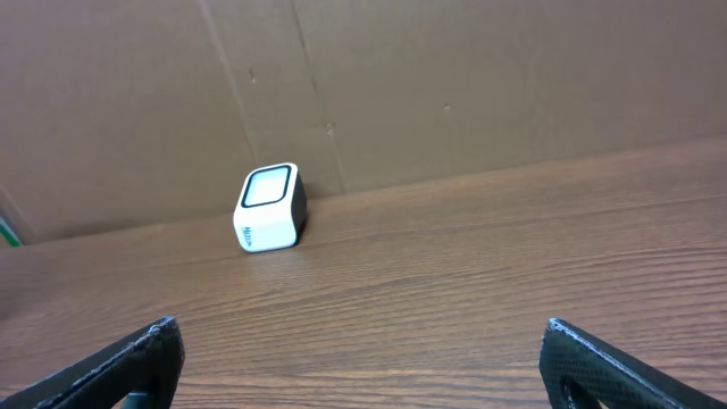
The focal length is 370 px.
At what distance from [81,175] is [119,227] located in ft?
0.43

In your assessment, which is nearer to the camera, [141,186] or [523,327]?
[523,327]

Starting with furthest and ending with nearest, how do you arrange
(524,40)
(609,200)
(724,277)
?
1. (524,40)
2. (609,200)
3. (724,277)

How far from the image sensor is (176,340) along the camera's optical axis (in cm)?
9.3

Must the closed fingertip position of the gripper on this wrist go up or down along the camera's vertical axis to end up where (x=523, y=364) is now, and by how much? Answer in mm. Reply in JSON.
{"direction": "down", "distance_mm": 89}

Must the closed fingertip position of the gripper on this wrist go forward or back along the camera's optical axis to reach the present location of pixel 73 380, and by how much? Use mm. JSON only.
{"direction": "back", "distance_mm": 33}

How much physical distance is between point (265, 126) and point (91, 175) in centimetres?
41.4

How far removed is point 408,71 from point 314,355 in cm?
41.7

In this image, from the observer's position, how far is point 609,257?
1.179 ft

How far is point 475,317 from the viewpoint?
333 mm

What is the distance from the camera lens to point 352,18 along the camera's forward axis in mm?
533

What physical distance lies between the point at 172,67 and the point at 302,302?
46.8 cm

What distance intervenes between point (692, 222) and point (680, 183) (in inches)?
3.52

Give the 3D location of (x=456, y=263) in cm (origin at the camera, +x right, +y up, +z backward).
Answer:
(10.7, -6.7, -41.0)

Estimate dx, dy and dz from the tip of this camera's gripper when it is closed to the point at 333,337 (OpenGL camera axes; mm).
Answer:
(-25, -95, -258)

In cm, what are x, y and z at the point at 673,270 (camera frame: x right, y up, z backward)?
(27.9, -6.1, -32.5)

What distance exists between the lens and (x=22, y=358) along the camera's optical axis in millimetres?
443

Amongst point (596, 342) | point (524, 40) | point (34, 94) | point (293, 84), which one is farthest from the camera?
point (34, 94)

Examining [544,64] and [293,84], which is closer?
[544,64]

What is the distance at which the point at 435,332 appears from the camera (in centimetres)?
32.9

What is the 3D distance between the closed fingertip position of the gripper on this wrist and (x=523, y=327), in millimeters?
265

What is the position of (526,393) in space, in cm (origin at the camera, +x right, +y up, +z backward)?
(11.8, -13.5, -25.9)

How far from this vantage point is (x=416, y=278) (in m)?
0.40

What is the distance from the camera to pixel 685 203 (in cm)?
40.2

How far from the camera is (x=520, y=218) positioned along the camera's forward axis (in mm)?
454

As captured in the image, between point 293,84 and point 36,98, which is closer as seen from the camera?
point 293,84

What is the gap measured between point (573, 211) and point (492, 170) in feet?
0.56
